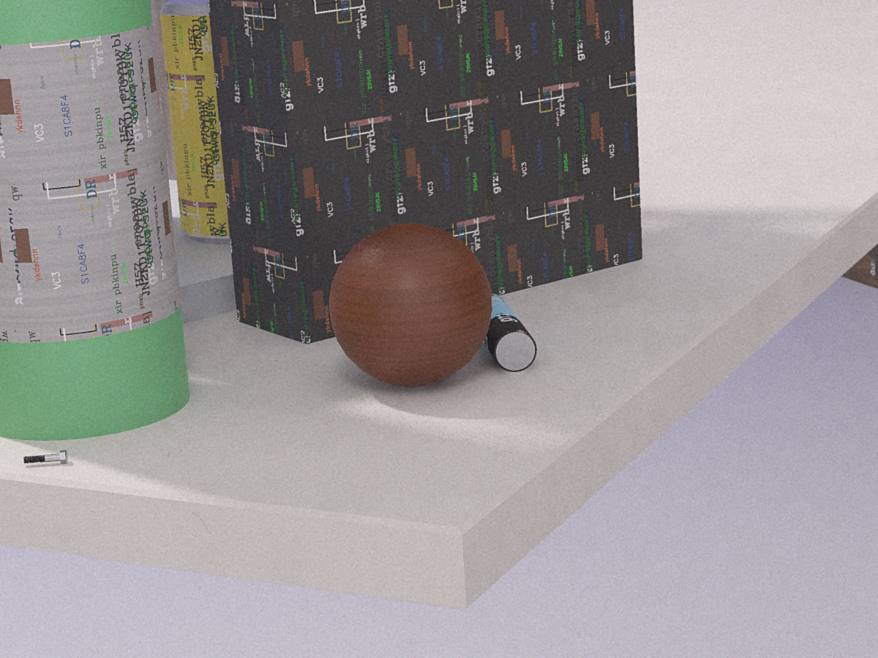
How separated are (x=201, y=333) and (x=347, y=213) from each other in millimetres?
92

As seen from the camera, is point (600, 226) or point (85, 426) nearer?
point (85, 426)

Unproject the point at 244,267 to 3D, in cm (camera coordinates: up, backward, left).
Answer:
(2.9, -91.9, 9.0)

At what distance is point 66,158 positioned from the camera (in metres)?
0.750

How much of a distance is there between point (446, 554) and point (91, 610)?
223.2 centimetres

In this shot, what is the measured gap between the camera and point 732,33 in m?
1.827

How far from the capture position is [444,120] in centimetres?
91.4

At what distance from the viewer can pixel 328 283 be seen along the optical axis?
89.1cm

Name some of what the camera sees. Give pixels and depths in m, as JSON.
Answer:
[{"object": "battery", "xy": [508, 338], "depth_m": 0.824}, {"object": "bolt", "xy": [47, 458], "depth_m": 0.748}]

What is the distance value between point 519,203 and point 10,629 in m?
1.982

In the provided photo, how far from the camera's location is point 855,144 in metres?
1.269

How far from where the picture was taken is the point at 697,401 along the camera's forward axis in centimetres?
86.4

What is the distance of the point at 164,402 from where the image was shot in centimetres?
79.5

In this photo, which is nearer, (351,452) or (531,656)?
(351,452)

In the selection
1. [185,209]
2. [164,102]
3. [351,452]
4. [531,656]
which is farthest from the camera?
[531,656]

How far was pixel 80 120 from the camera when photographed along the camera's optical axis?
74.8 centimetres

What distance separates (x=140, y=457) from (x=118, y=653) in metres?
1.977

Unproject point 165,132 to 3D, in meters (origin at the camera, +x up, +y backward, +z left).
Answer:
(0.118, -1.192, 0.164)
